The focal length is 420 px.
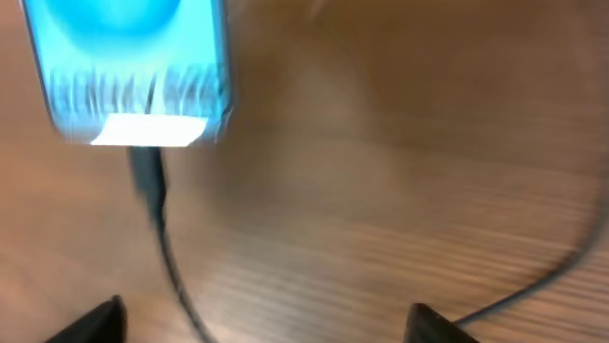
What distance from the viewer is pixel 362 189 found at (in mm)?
251

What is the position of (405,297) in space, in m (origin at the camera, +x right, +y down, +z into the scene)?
(0.058, 0.073, 0.248)

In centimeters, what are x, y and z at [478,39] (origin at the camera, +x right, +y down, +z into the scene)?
(8.9, -6.8, 22.3)

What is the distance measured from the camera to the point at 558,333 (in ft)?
0.728

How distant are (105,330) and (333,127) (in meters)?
0.192

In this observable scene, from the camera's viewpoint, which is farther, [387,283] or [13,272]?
[13,272]

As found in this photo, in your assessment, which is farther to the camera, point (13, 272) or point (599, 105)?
point (13, 272)

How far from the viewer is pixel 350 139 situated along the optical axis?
0.824ft

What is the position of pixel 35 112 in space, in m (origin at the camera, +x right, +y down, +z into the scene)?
(-0.241, -0.053, 0.351)

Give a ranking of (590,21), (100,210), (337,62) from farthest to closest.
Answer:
1. (100,210)
2. (337,62)
3. (590,21)

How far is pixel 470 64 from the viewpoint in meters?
0.225

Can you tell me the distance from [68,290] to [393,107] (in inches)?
12.55

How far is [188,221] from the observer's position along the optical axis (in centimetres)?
29.9

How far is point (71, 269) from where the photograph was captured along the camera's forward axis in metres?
0.350

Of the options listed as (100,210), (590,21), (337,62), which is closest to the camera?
(590,21)

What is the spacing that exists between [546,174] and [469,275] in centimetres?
6.5

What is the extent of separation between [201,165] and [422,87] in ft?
0.506

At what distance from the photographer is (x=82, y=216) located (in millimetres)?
340

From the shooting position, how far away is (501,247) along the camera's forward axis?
22.7 cm

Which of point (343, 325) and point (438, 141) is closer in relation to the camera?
point (438, 141)

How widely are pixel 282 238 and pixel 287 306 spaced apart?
0.046 m

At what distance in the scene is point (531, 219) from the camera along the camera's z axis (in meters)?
0.222

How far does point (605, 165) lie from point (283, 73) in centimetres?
17.4
